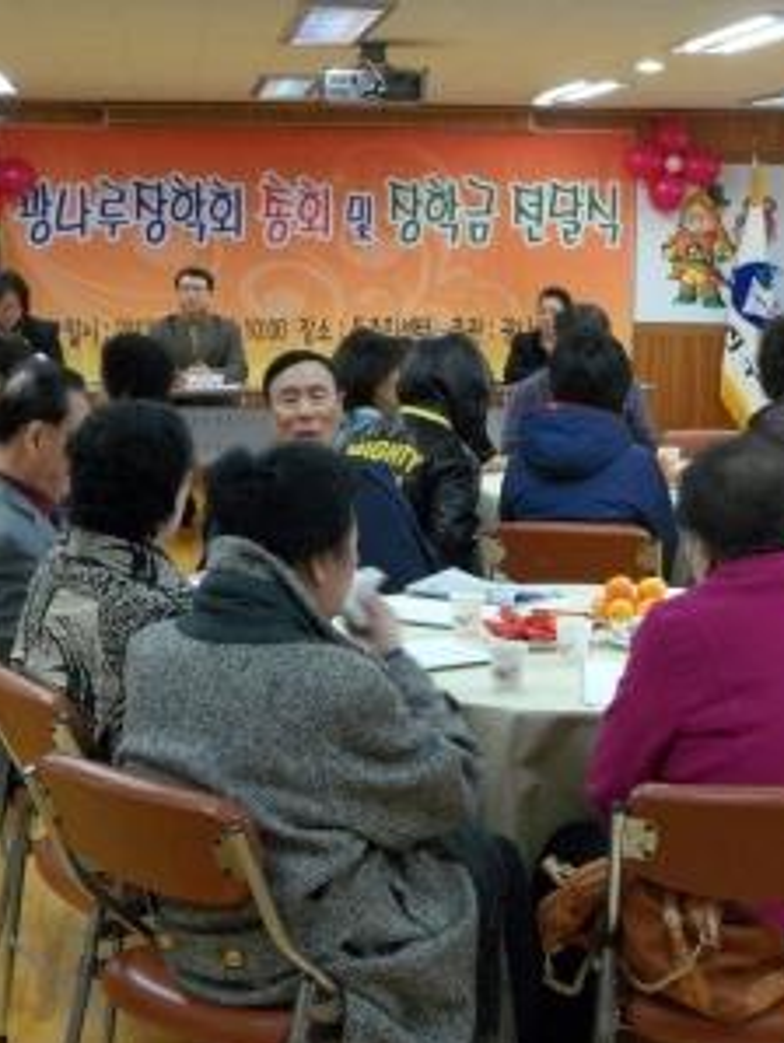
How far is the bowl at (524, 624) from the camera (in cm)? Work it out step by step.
Endpoints: (482, 623), (557, 626)
Physical size ≈ 15.8 cm
Size in pixels = √((557 - 482)² + (626 - 623)²) = 75 px
Focal length ≈ 1990 px
Depth = focal length · physical size / size in pixels = 1990 · 15.8 / 75 = 419.2 cm
